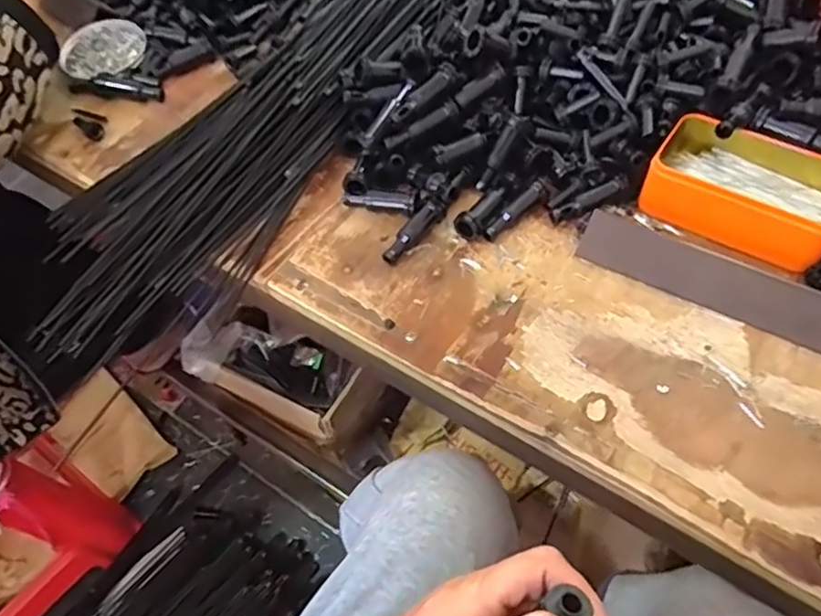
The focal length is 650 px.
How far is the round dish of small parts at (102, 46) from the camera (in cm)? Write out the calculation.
Edges: (58, 58), (147, 41)
Actual span ≈ 9.8 cm
Span in the image = √((147 - 58)² + (58 - 41)²) = 91 px
Distance from the camera = focal length × actual span / span in the image = 650 × 9.8 / 91 = 70.0 cm
